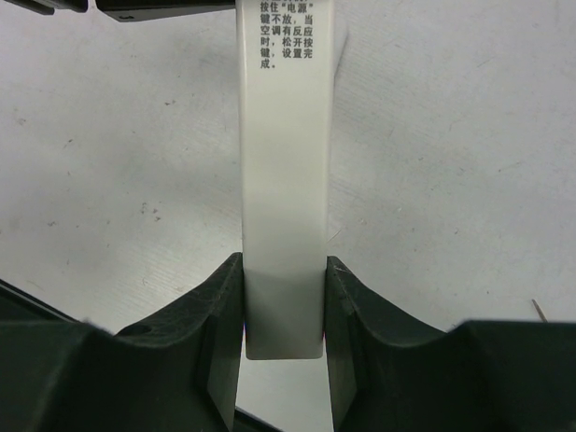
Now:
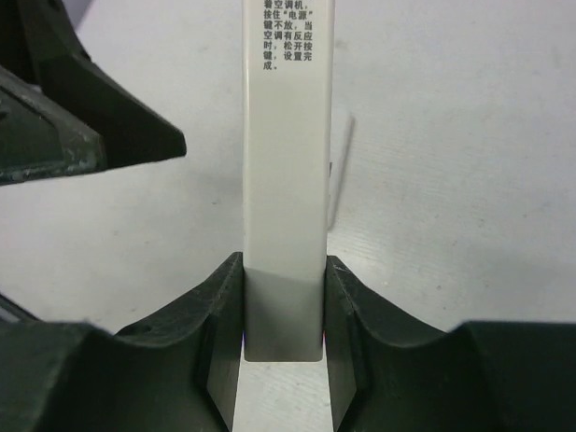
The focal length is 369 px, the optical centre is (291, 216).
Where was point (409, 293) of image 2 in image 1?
[384, 233]
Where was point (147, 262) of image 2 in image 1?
[70, 166]
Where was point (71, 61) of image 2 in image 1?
moved
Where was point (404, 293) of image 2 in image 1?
[379, 232]
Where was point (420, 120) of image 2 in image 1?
[418, 52]
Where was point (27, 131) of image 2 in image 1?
out of view
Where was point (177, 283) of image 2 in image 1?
[115, 196]
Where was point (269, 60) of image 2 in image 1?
moved
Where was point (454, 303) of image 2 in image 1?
[424, 246]
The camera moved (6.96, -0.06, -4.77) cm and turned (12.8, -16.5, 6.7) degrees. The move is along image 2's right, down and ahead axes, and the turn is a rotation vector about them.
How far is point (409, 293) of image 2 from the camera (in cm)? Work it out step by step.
Match in image 1: (384, 233)
Lens distortion: small
Without the rotation = (384, 233) rotated by (-12.8, 16.5, -6.7) degrees = (523, 306)
Disparity in x = 523 − 409 = 114 px
Pixels from centre = 523 − 291 = 232 px
Depth = (focal length × move right − pixels from centre × move ahead) / disparity = (369 × 6.96 − 232 × (-4.77)) / 114 = (2568.24 − (-1106.64)) / 114 = 3674.88 / 114 = 32.2 cm
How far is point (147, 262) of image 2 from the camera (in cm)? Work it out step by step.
Match in image 1: (70, 166)
Lens distortion: small
Without the rotation = (70, 166) rotated by (-12.8, 16.5, -6.7) degrees = (197, 268)
Disparity in x = 197 − 147 = 50 px
Pixels from centre = 197 − 291 = -94 px
Depth = (focal length × move right − pixels from centre × move ahead) / disparity = (369 × 6.96 − (-94) × (-4.77)) / 50 = (2568.24 − 448.38) / 50 = 2119.86 / 50 = 42.4 cm
